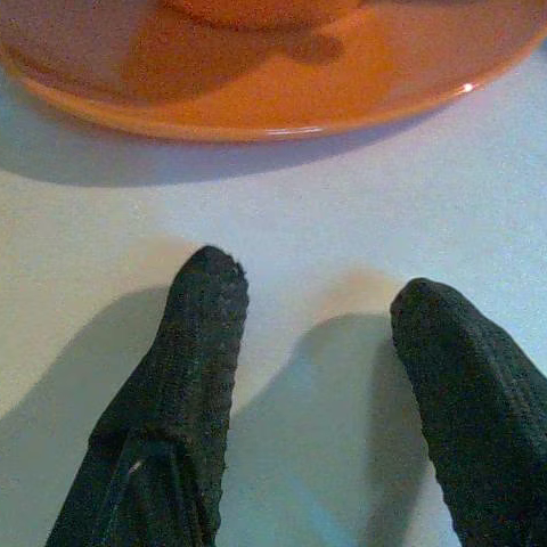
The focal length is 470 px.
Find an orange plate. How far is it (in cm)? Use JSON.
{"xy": [275, 80], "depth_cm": 15.7}
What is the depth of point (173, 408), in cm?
6.2
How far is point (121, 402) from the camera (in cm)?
6.4
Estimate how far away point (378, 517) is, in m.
0.087
